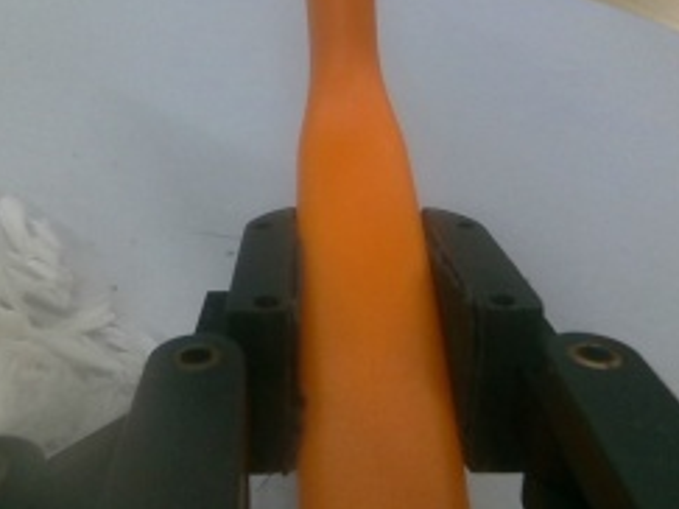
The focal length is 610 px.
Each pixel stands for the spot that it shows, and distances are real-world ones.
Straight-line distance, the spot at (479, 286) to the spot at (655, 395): 2.4 cm.
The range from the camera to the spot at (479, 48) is 26.1 cm.
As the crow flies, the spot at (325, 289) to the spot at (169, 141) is 13.8 cm.
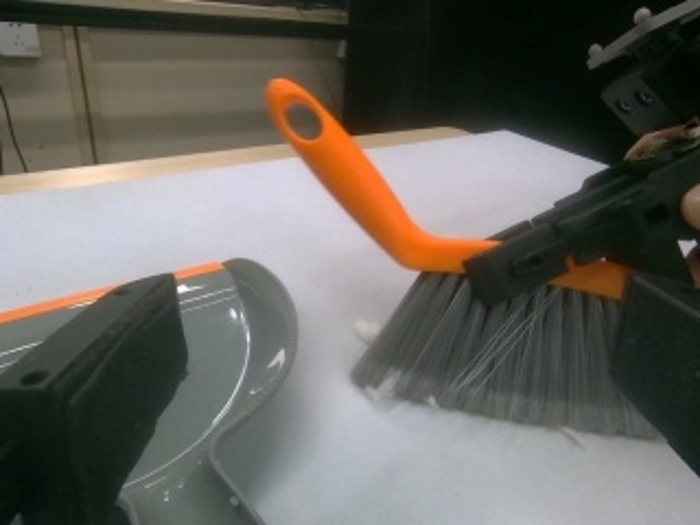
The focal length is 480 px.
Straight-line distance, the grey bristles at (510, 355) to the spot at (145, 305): 17.4 cm.
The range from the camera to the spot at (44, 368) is 6.4 cm.
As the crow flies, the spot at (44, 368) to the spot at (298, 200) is 34.4 cm.
